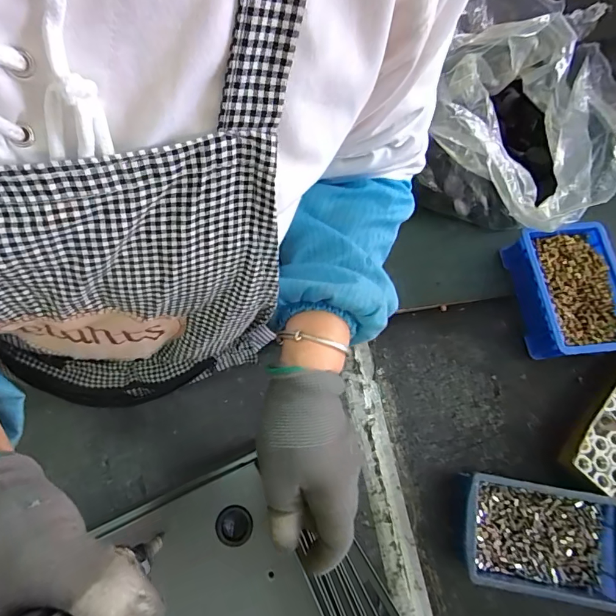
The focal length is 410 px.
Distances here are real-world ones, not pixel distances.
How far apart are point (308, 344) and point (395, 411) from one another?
217mm

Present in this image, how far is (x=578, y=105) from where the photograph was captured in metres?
0.47

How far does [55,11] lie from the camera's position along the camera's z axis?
0.11 m

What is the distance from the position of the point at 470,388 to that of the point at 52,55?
473 mm

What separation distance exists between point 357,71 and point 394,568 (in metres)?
0.45

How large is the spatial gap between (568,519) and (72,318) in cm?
48.0

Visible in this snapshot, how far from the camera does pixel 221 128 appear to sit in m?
0.16

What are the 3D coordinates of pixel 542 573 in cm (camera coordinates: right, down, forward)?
(22.0, 25.1, 40.7)

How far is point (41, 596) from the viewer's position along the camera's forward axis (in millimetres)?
158

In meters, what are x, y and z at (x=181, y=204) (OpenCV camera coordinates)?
(-0.056, -0.046, 0.173)

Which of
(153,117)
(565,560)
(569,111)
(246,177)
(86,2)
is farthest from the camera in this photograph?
(569,111)

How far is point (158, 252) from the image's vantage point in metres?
0.19

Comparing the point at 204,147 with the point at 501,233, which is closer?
the point at 204,147

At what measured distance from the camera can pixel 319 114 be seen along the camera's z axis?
0.587 feet

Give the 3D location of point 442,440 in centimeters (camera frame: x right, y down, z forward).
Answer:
(14.6, 14.6, 46.4)

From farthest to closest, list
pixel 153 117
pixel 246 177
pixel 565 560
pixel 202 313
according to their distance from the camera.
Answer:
pixel 565 560 → pixel 202 313 → pixel 246 177 → pixel 153 117

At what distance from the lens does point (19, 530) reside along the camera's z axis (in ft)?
0.56

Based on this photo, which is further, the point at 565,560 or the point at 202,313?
the point at 565,560

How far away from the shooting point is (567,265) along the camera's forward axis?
0.48 m

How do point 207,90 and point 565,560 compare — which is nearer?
point 207,90

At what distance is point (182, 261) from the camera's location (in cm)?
19.1

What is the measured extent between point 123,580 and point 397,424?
1.128ft

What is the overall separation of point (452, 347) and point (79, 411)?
0.42 m
